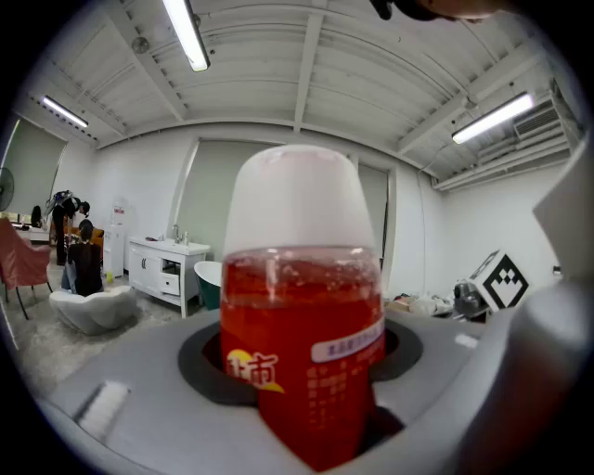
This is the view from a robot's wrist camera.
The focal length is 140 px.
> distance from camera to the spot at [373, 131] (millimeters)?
About 1677 mm.
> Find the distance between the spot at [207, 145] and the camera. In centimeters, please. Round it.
About 181 cm.
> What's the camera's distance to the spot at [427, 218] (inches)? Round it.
About 78 in.
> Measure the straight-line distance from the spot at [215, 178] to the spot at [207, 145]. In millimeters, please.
About 680 mm.
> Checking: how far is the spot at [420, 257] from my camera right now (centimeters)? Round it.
About 193 cm.
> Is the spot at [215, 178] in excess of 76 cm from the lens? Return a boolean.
True
